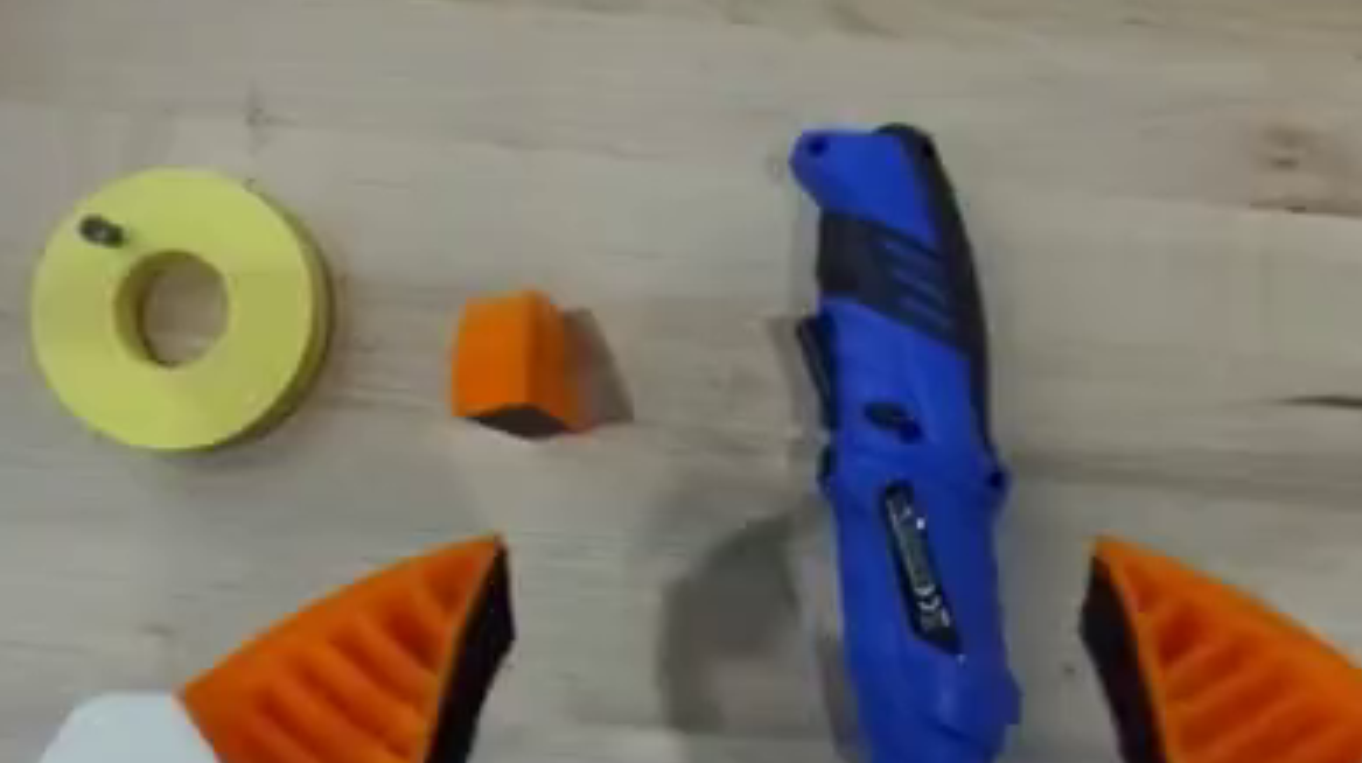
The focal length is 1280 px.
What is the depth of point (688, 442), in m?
0.413
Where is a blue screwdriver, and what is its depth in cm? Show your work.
Pixel: (912, 481)
Endpoints: (834, 519), (1004, 495)
Size in pixels = √((1004 − 834)² + (519 − 495)²) = 172 px
Real size ≈ 5.1 cm
Distance from the camera = focal length × real size ÷ size in pixels = 1280 × 5.1 ÷ 172 = 38.0 cm
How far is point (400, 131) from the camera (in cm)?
41.8
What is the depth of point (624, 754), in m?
0.411
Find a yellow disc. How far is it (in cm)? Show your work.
Pixel: (166, 215)
Endpoints: (33, 309), (327, 309)
Size in pixels = 327 − 33 = 294 px
Real size ≈ 9.4 cm
Distance from the camera = focal length × real size ÷ size in pixels = 1280 × 9.4 ÷ 294 = 40.9 cm
